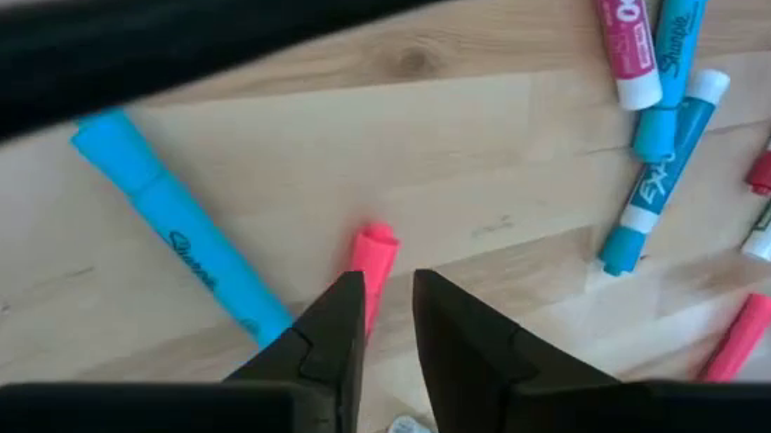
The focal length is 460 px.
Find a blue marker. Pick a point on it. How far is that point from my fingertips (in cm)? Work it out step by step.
Where the fingertips would meet: at (393, 293), depth ≈ 11.0 cm
Blue marker: at (110, 141), depth ≈ 14.4 cm
Ahead = object depth - fingertip depth = 14.4 - 11.0 = 3.4 cm
Right of the fingertips ≈ -8.7 cm
Down from the fingertips ≈ -4.2 cm
Straight-line distance = sqrt(ahead^2 + right^2 + down^2) = sqrt(3.4^2 + (-8.7)^2 + (-4.2)^2) = 10.2 cm
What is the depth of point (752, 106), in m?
0.28
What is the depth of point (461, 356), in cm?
7.4
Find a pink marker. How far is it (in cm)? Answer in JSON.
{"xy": [627, 42], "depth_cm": 21.1}
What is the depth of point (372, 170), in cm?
19.4
